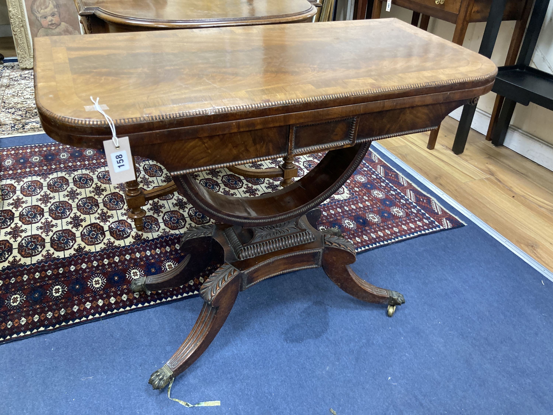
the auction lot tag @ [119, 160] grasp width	0.044 metres.
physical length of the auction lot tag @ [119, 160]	0.075 metres.
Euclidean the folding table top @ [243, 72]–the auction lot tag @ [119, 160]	0.319 metres.
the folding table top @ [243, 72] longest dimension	0.904 metres.
